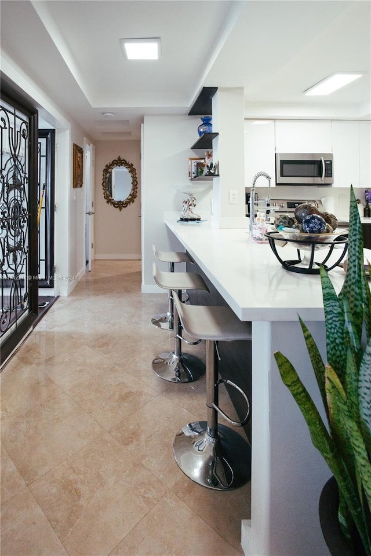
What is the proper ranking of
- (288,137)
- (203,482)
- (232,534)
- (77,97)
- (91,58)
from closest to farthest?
(232,534), (203,482), (91,58), (77,97), (288,137)

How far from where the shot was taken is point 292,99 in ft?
13.1

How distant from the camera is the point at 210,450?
1.45 meters

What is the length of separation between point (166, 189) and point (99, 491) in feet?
11.9

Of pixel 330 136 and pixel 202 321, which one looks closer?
pixel 202 321

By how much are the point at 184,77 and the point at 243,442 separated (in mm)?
3255

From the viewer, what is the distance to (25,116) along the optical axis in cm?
301

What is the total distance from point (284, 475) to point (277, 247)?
129 centimetres

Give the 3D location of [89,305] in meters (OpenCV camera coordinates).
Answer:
(-1.10, 0.32, 3.79)

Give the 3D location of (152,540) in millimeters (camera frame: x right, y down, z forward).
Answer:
(-111, 888, 1118)

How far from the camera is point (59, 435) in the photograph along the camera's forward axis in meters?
1.63

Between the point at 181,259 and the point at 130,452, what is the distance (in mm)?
1537

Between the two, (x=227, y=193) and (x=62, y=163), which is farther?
(x=62, y=163)

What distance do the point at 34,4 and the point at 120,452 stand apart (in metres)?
2.48

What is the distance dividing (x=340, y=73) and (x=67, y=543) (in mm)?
4045

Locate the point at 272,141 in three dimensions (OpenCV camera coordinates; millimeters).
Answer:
(1120, -1771, 4270)

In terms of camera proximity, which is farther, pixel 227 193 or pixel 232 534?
pixel 227 193

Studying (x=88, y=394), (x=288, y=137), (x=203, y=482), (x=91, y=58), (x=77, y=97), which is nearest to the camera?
(x=203, y=482)

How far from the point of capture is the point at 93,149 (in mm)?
6086

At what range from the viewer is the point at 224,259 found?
1548 millimetres

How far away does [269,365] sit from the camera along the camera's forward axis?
2.91 ft

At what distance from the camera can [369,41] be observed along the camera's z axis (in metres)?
2.62

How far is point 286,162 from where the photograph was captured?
429 centimetres
